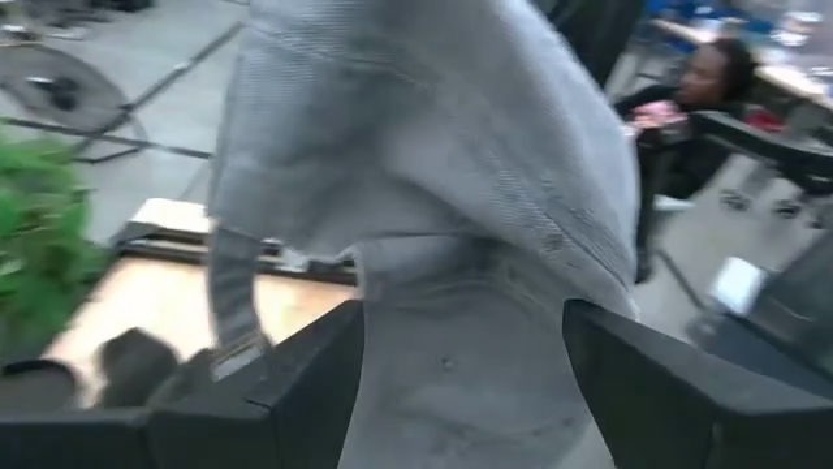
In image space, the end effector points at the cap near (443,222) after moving up.
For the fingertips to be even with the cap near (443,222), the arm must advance 2.0 centimetres.
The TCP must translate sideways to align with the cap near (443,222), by 0.3 centimetres left.
